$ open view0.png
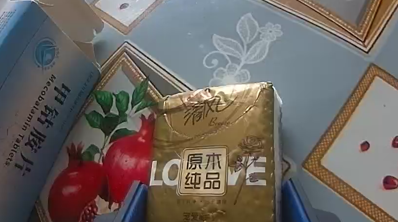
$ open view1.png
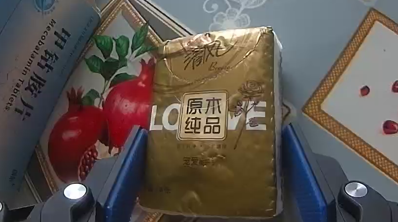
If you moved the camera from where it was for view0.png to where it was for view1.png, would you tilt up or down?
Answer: Down.
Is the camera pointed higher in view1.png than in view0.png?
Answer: No.
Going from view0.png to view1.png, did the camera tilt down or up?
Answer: Down.
